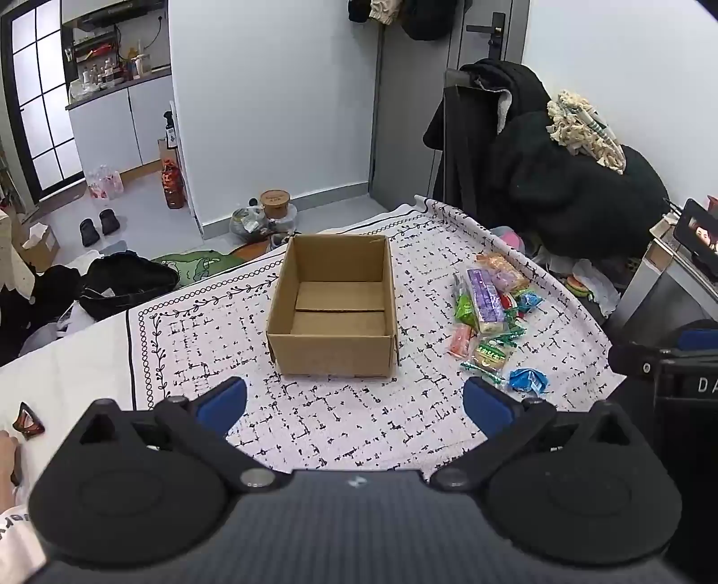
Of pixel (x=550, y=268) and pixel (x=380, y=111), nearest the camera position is pixel (x=550, y=268).
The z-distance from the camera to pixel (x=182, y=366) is 0.44 metres.
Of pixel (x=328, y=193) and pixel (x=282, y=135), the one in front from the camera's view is pixel (x=282, y=135).
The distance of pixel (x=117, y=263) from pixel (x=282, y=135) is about 0.89 metres.
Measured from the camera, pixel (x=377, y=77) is 1.35 metres away.
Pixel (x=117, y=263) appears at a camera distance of 0.98 metres.
